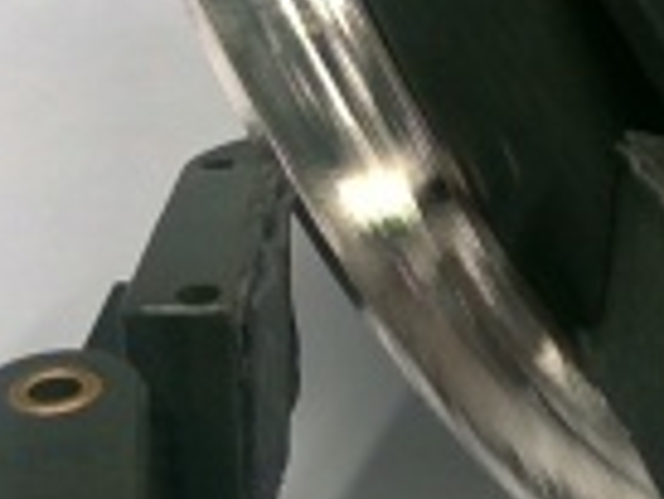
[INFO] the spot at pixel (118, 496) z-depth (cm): 7
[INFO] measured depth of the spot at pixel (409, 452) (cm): 15
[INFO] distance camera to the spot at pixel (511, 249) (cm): 11
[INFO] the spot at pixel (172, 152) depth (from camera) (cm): 17
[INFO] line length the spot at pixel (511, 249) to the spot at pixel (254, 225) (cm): 3
